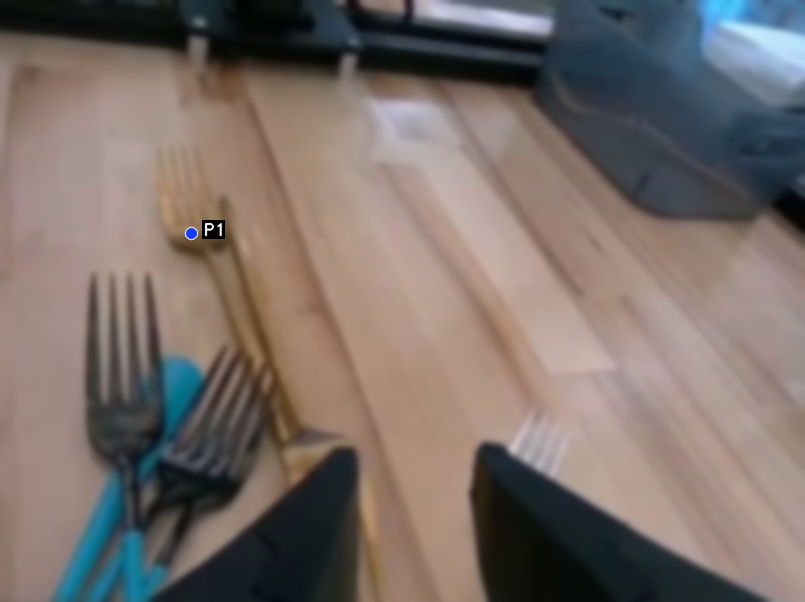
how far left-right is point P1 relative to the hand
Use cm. 8.9 centimetres to the left
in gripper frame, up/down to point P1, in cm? 0.6 centimetres up
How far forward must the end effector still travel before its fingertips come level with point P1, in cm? about 20.1 centimetres
